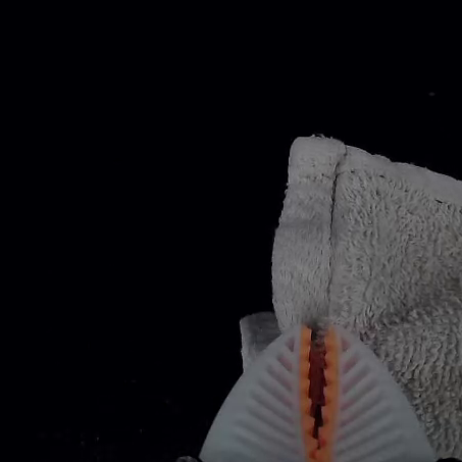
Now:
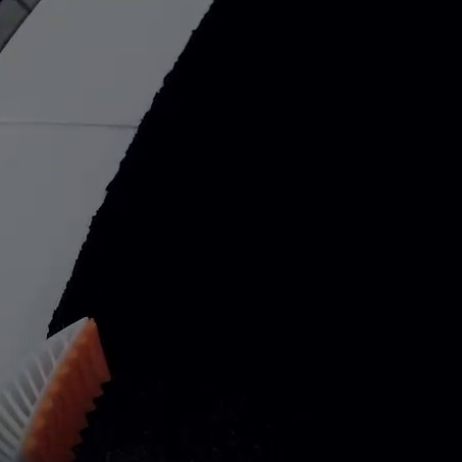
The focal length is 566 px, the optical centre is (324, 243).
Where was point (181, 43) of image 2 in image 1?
out of view
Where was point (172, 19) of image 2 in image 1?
out of view
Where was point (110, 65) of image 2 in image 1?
out of view
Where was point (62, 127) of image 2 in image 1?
out of view
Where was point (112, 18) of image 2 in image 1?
out of view
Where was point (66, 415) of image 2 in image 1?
on the gripper
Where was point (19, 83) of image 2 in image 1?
out of view
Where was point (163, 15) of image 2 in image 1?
out of view
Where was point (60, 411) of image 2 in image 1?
on the gripper
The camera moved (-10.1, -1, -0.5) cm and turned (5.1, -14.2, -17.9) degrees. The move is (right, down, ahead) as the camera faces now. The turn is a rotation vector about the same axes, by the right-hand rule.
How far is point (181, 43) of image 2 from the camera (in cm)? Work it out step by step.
Match in image 1: out of view, so can't triangulate
Estimated depth ≈ 33.1 cm
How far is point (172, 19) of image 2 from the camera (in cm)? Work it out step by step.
Match in image 1: out of view, so can't triangulate
Estimated depth ≈ 34.6 cm
